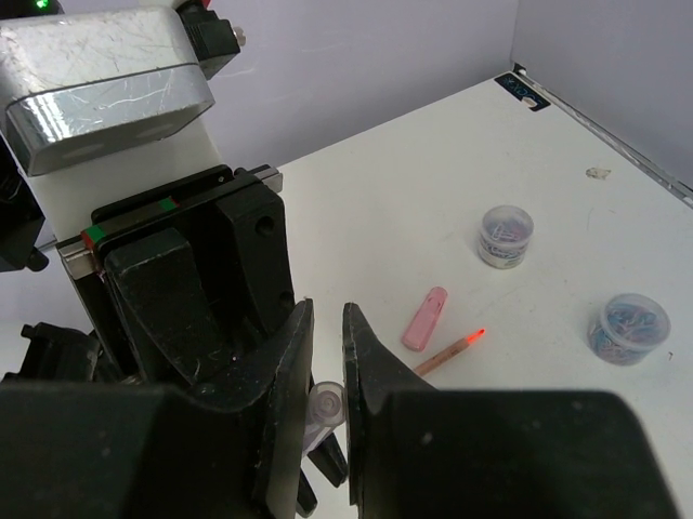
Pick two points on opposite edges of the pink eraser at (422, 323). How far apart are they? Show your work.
Physical size ≈ 8.0 cm
Opposite edges: (410, 349), (441, 288)
Size in the image = √((441 - 410)² + (349 - 288)²) = 68 px
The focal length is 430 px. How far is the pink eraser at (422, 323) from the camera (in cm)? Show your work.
Distance = focal length × physical size / size in the image = 430 × 8.0 / 68 = 50.6 cm
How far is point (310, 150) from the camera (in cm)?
74.9
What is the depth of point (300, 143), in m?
0.73
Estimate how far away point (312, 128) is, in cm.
71.8
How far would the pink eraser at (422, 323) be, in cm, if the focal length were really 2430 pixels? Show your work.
Distance = focal length × physical size / size in the image = 2430 × 8.0 / 68 = 285.9 cm
